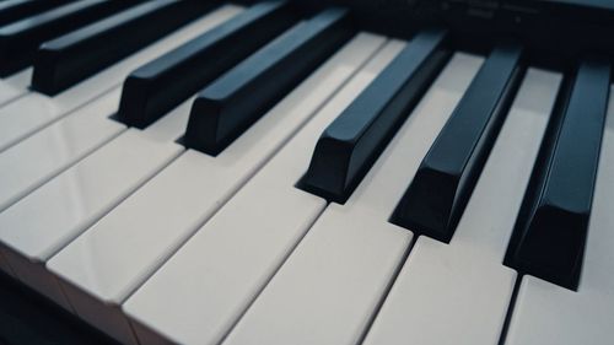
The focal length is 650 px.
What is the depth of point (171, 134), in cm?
20.5
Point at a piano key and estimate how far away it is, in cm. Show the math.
Position in the image: (187, 198)
Edge pixels: (69, 298), (376, 36)
Apparent size = sqrt((376 - 69)^2 + (298 - 36)^2) = 404 px
Physical size ≈ 11.0 cm
Depth = focal length * physical size / apparent size = 650 * 11.0 / 404 = 17.7 cm
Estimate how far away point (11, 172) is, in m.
0.191
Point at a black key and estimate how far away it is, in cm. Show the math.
Position in the image: (564, 183)
Edge pixels: (539, 276), (596, 58)
Apparent size = sqrt((596 - 539)^2 + (276 - 58)^2) = 225 px
Physical size ≈ 5.6 cm
Depth = focal length * physical size / apparent size = 650 * 5.6 / 225 = 16.2 cm
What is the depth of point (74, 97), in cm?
22.6
